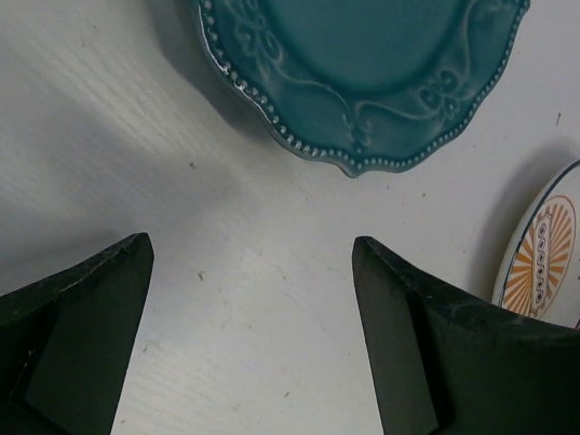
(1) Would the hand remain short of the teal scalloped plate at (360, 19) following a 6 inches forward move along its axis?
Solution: no
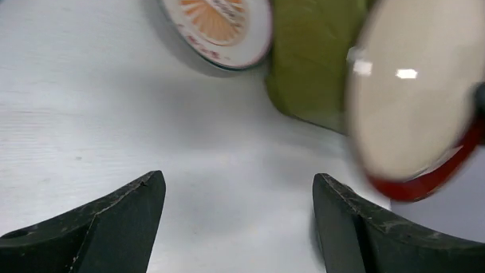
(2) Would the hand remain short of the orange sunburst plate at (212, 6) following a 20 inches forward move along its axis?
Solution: no
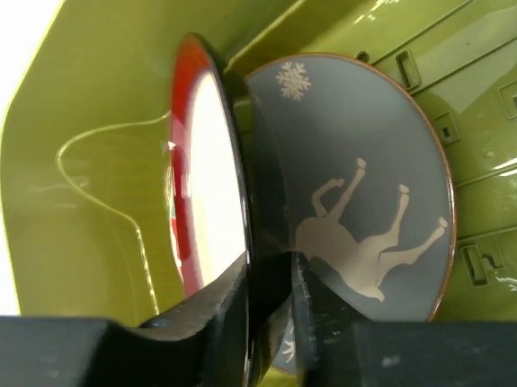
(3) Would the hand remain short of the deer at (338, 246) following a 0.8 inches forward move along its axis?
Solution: yes
